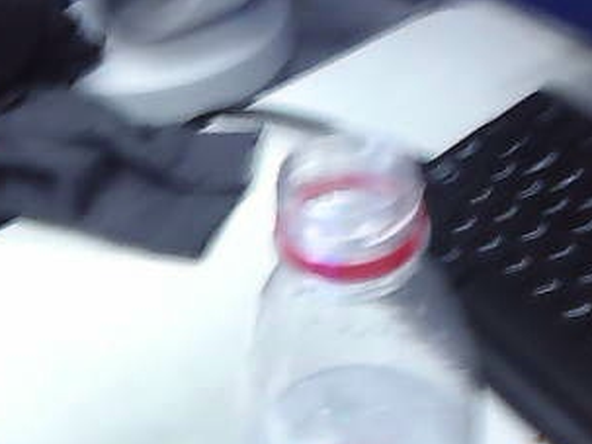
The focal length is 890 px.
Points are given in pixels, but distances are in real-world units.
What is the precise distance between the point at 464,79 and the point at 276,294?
425 mm

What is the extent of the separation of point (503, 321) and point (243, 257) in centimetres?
15.3

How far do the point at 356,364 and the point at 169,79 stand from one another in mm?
473

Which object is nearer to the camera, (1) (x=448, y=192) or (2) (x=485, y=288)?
(2) (x=485, y=288)

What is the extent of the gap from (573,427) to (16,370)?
0.275m

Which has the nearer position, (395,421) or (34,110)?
(395,421)

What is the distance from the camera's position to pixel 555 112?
1.630 ft

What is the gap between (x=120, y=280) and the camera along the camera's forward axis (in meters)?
0.495

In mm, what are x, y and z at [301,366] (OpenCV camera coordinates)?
(1, 32, 197)

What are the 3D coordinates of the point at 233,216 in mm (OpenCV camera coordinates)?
(-37, -3, 520)

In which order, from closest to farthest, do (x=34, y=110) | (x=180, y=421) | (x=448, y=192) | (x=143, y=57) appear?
(x=180, y=421), (x=448, y=192), (x=34, y=110), (x=143, y=57)

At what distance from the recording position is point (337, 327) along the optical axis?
190 millimetres

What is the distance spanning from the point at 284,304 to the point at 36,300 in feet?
1.079

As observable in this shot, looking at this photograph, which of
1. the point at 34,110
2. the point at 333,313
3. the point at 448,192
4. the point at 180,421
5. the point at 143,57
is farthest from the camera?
the point at 143,57

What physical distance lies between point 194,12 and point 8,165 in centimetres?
19.1

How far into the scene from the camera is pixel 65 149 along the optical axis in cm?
52.2

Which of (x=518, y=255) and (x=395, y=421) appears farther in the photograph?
(x=518, y=255)

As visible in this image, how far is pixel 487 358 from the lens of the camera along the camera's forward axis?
0.408m

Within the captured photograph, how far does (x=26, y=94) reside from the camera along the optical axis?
1.871ft

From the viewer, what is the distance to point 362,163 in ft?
0.609

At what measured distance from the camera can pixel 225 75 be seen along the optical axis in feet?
2.122

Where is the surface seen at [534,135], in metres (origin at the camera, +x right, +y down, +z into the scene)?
(0.128, -0.046, 0.488)

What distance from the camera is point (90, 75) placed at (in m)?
0.645
